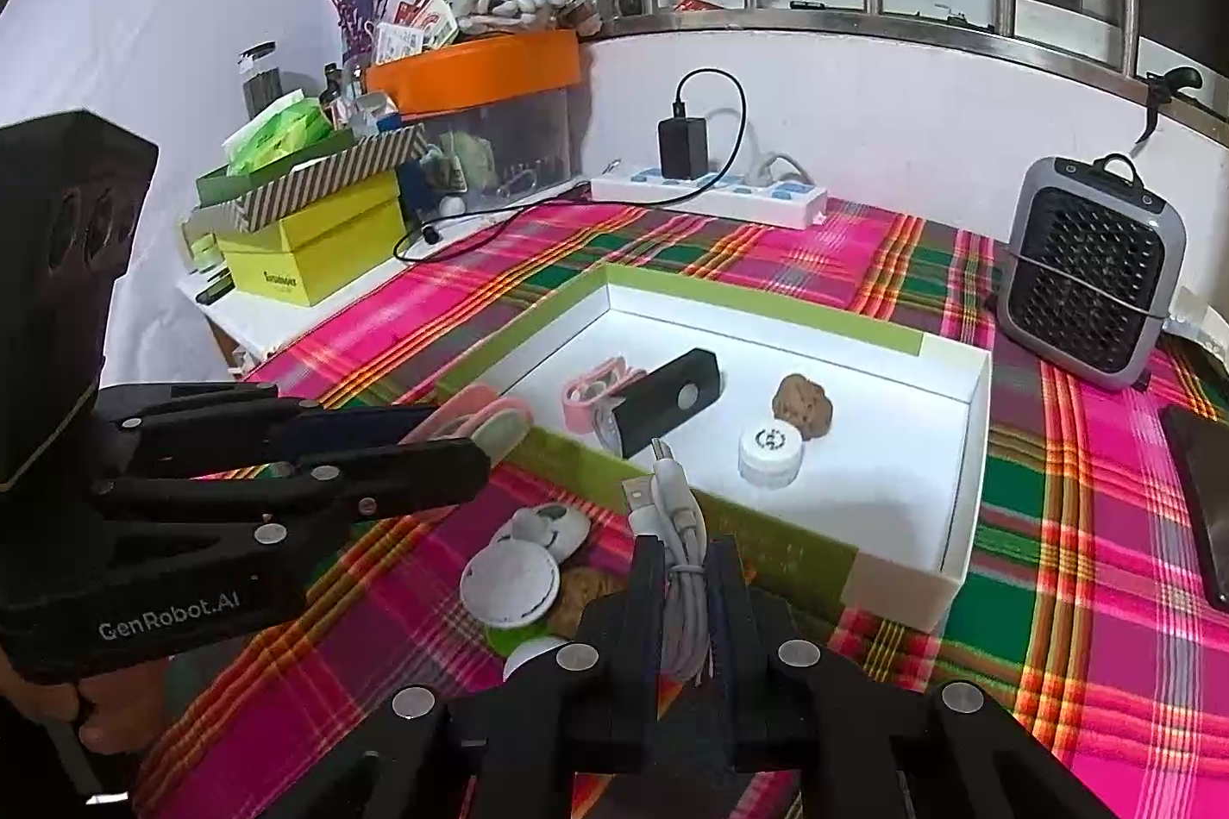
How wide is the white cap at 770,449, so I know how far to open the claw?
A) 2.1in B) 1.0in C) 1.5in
B
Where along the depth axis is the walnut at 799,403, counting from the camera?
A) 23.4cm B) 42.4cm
A
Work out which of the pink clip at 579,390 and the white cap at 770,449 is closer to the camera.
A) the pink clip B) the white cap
B
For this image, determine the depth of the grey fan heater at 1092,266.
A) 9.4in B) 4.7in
A
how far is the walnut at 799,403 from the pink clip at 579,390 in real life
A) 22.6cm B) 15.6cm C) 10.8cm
C
